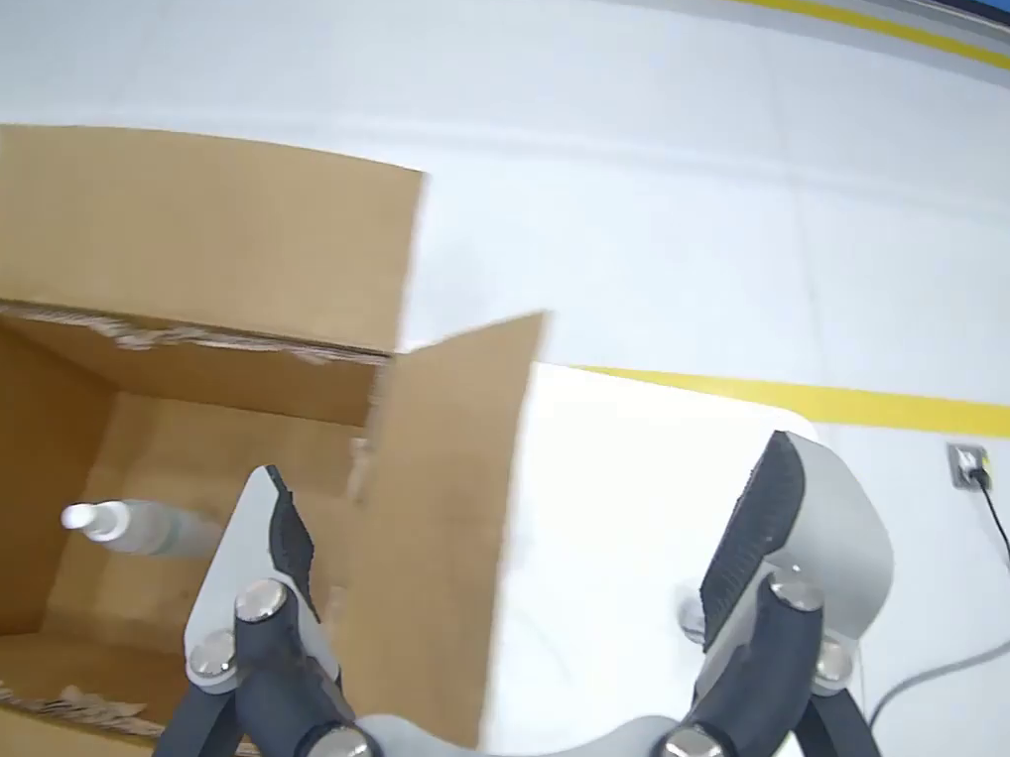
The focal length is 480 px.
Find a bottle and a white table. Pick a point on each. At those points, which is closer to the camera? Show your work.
Bottle: at (131, 530), depth ≈ 29.5 cm
White table: at (613, 509), depth ≈ 43.7 cm
Compare the depths: 29.5 < 43.7
Closer to the camera: bottle
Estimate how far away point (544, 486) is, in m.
0.438
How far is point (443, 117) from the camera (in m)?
1.323
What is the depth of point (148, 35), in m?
1.361
